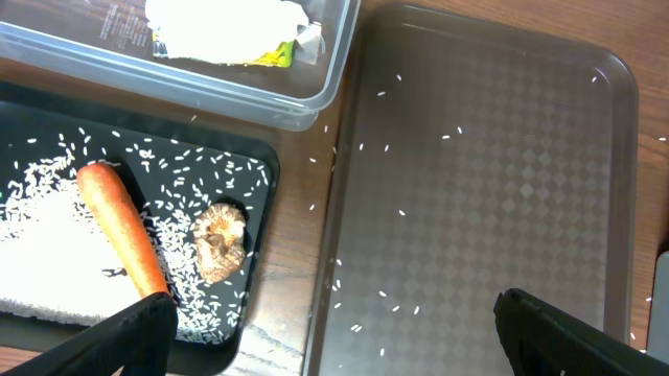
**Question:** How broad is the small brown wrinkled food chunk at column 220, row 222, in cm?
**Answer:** 3.6

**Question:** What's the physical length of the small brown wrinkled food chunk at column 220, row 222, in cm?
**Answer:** 6.2

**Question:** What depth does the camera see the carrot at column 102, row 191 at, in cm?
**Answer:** 26.5

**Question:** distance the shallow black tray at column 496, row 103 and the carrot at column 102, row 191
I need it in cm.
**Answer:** 36.4

